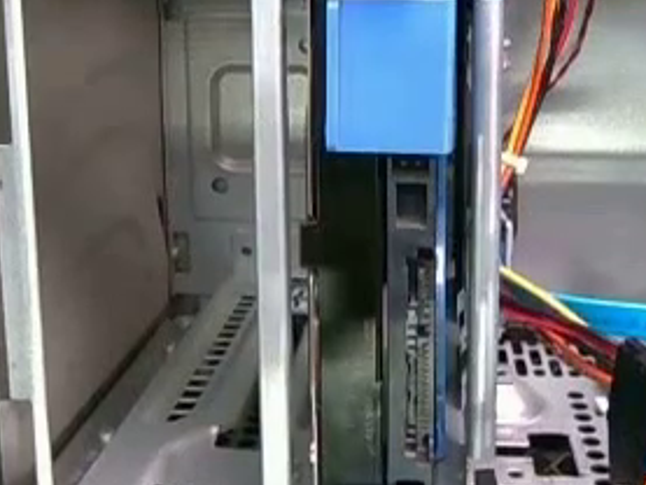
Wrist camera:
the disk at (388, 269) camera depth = 16.5 centimeters
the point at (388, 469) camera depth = 17.6 centimeters
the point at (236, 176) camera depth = 31.7 centimeters
